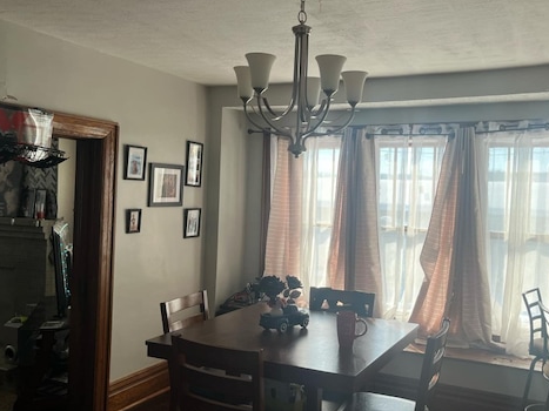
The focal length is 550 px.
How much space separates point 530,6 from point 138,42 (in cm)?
218

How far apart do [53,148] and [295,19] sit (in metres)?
1.61

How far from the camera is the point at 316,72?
3.94 meters

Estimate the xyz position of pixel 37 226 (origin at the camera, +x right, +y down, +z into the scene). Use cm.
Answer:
(-213, 18, 504)

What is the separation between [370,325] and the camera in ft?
9.80

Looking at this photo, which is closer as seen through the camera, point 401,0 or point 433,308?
point 401,0

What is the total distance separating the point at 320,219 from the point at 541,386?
2.08 m

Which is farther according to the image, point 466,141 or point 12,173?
point 12,173

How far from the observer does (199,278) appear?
4.67 metres

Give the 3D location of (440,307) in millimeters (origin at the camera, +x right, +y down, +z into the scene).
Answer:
(1264, 775, 4151)

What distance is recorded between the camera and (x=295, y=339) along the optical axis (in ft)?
8.70

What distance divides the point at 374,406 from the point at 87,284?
2.12 m

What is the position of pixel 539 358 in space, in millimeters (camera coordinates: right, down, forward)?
(1566, 908, 3201)

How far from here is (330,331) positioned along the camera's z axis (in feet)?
9.26

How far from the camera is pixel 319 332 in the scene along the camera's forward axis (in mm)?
2800

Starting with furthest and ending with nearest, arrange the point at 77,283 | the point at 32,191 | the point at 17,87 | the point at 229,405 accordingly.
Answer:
the point at 32,191 > the point at 77,283 > the point at 17,87 > the point at 229,405

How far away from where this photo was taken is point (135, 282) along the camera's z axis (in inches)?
157

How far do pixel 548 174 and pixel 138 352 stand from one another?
127 inches

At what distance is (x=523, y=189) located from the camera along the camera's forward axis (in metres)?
3.89

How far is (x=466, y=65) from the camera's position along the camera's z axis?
3.56 metres

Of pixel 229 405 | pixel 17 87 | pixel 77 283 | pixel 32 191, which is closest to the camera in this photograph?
pixel 229 405

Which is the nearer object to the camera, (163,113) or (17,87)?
(17,87)

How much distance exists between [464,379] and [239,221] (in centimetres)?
228
